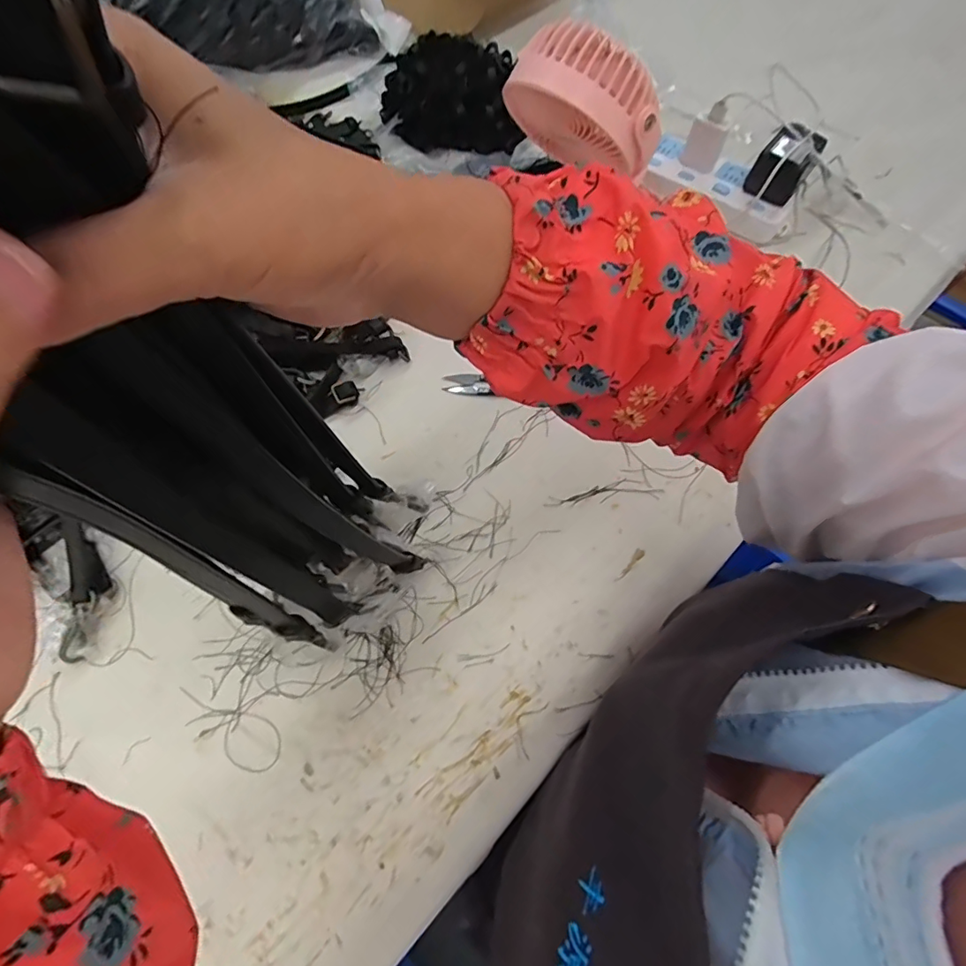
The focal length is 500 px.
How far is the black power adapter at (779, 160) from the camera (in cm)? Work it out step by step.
Edge pixels: (807, 128), (760, 200)
Real size: about 9.0 cm
Size in the image = sqrt((807 - 760)^2 + (200 - 128)^2) = 86 px
Distance from the camera = focal length * real size / size in the image = 500 * 9.0 / 86 = 52.3 cm
